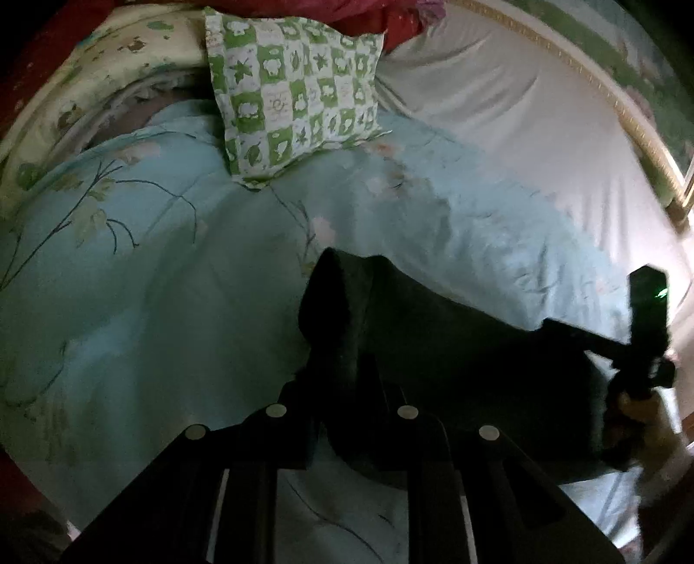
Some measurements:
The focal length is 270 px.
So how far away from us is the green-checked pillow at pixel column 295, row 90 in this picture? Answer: 24 centimeters.
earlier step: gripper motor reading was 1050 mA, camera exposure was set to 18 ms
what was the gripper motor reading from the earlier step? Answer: the gripper motor reading was 1050 mA.
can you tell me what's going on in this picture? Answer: a gripper is reaching over a bed with a light blue floral cover, where a dark piece of cloth and a green and white pillow are lying, and a hand holds a black device on the right.
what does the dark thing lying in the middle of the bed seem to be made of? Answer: some kind of soft fabric
